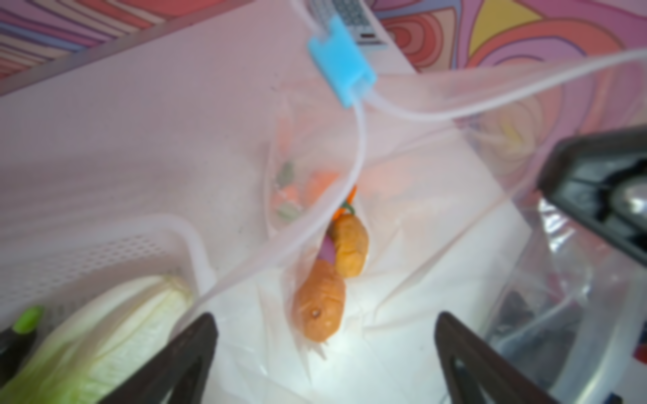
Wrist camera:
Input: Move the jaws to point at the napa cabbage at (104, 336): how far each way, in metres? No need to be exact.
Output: Left by 0.19 m, then down by 0.10 m.
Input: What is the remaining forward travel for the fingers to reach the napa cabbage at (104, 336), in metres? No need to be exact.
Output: Approximately 0.06 m.
